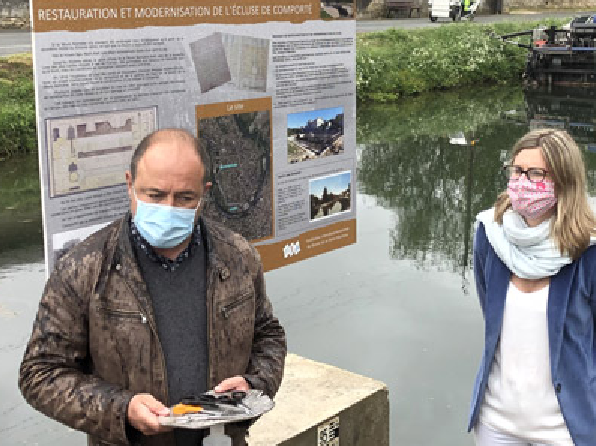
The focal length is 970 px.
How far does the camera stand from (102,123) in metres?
3.15

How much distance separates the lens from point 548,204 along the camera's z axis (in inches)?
106

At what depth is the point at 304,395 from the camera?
4.38 metres

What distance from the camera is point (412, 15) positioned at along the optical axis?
31.1 m

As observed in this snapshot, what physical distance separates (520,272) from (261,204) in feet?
4.75

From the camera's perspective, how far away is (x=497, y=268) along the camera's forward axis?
109 inches

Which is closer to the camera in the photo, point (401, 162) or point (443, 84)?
point (401, 162)

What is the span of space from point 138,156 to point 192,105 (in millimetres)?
1064

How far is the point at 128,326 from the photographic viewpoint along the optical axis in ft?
7.57

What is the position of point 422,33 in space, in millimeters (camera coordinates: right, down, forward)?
(2987, -4544, 23006)

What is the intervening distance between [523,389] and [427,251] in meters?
6.46

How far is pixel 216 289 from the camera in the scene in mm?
2380

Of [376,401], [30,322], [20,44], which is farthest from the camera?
[20,44]

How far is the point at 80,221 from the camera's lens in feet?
10.3

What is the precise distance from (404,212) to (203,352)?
28.1 feet

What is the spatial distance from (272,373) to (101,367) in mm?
418

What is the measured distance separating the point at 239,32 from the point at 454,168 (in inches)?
392

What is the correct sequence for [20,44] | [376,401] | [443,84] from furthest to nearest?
[443,84] → [20,44] → [376,401]

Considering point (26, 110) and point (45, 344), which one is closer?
point (45, 344)

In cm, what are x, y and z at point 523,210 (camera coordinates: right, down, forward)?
(64, -3, 271)

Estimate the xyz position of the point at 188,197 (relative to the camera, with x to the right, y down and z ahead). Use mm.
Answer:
(-260, -62, 2359)

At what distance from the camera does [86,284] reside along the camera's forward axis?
7.61 feet

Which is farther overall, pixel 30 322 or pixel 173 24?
pixel 30 322
